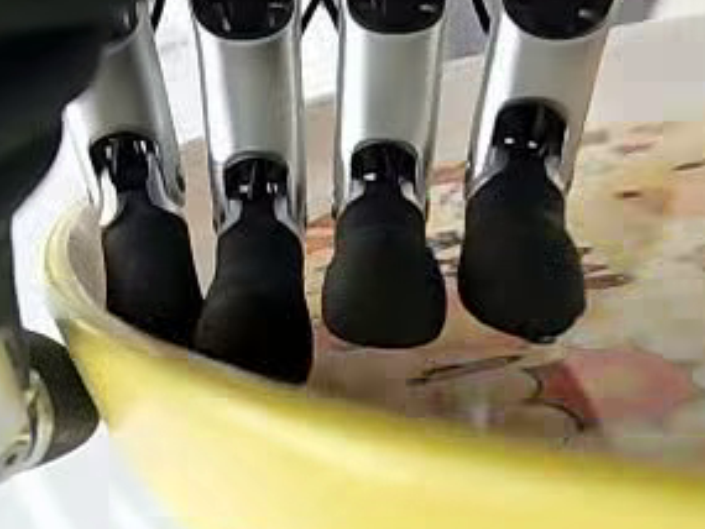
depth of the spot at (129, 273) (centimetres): 11
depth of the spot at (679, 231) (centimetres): 14
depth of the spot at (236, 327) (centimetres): 11
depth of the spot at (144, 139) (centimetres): 13
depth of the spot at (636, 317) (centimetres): 12
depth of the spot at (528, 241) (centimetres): 11
